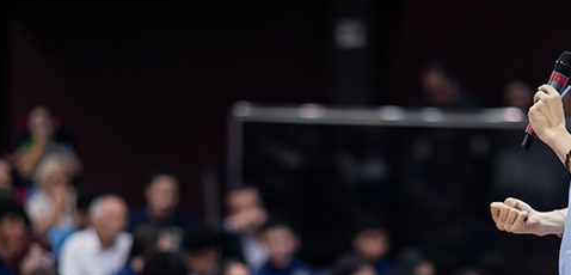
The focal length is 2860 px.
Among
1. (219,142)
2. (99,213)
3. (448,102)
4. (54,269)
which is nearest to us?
(54,269)

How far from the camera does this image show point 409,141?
16147 mm

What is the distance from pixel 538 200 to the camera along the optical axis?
47.3 ft

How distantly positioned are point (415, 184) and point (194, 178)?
6.20 meters

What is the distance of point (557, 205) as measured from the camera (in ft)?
46.6

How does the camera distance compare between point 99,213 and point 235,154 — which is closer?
point 99,213

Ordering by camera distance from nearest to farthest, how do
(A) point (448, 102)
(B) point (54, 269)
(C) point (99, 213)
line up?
(B) point (54, 269) < (C) point (99, 213) < (A) point (448, 102)

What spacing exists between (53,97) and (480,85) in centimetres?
657

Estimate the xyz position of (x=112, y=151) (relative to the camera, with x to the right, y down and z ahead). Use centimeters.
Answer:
(-139, 11, 2315)

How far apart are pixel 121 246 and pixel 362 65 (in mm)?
5101

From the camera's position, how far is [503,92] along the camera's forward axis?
17.8 metres

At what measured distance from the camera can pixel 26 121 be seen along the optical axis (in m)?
23.7

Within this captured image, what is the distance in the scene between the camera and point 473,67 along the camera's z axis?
1811cm

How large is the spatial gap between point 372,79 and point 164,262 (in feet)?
24.3

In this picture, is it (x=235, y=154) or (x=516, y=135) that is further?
(x=235, y=154)

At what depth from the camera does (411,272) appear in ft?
42.7

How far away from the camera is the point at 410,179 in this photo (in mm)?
16222

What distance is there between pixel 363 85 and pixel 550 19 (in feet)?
23.2

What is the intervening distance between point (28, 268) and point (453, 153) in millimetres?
4059

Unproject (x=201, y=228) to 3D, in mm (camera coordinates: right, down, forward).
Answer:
(-407, 442, 13842)

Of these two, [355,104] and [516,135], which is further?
[355,104]

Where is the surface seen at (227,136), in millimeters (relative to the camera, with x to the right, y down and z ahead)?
(-438, -4, 21669)

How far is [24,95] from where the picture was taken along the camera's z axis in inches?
954
